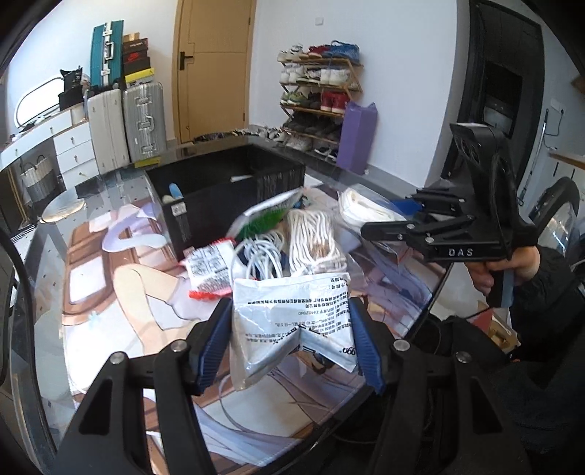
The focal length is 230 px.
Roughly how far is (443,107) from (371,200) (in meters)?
1.465

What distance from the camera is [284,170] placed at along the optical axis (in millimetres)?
248

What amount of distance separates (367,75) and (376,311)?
1757 mm

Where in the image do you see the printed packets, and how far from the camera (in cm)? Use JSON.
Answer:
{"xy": [210, 269], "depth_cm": 18.6}

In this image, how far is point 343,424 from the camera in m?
0.115

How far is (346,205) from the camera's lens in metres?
0.222

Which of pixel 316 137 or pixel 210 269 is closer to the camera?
pixel 210 269

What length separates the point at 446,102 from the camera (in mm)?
982

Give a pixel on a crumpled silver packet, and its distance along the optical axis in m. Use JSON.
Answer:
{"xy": [293, 322], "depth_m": 0.112}

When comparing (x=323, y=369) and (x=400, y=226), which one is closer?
(x=323, y=369)

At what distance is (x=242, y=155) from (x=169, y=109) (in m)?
2.228

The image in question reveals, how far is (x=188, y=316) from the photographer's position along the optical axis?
17.2 centimetres

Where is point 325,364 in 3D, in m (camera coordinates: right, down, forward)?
(0.026, 0.092, 0.152)

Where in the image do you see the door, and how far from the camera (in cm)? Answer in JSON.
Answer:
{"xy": [214, 69], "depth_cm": 178.8}

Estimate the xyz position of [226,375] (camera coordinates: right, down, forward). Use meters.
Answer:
(-0.047, 0.096, 0.138)

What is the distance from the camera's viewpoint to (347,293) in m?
0.125

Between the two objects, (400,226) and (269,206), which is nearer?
(400,226)

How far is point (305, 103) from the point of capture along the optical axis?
1.551m

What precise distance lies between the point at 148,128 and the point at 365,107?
5.490ft

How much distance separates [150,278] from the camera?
0.650 ft
